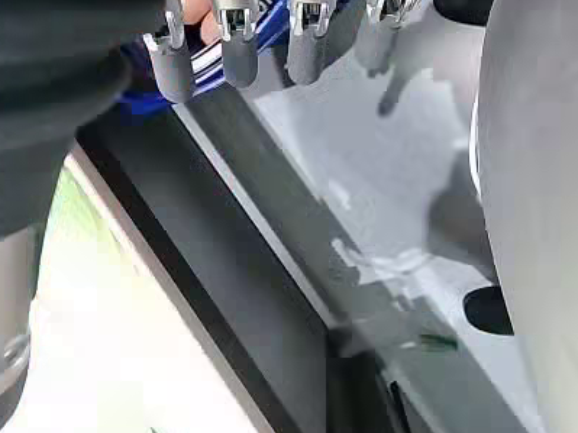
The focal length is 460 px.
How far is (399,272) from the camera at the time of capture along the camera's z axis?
79.3 centimetres

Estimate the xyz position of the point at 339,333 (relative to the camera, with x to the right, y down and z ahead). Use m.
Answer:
(0.092, 0.220, 0.892)

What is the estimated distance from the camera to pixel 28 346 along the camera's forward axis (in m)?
0.098

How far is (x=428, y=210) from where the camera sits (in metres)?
0.734

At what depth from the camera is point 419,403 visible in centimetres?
87.9

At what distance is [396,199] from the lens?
2.446 ft

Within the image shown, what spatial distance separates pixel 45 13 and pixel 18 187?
1.03 inches

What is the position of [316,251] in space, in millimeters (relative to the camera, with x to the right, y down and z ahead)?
(47, 62, 841)

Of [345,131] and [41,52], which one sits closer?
[41,52]

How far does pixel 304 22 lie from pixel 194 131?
69.5 centimetres

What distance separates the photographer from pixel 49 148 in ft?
0.208

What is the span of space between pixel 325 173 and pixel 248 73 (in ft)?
1.934

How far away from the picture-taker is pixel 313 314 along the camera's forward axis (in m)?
0.864

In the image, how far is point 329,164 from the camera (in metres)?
0.765

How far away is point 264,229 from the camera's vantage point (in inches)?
34.16

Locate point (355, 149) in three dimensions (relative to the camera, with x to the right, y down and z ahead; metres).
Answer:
(0.104, -0.108, 0.739)

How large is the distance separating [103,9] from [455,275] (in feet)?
2.513

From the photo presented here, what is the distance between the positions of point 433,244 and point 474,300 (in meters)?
0.117

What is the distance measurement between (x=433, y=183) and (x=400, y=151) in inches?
2.73
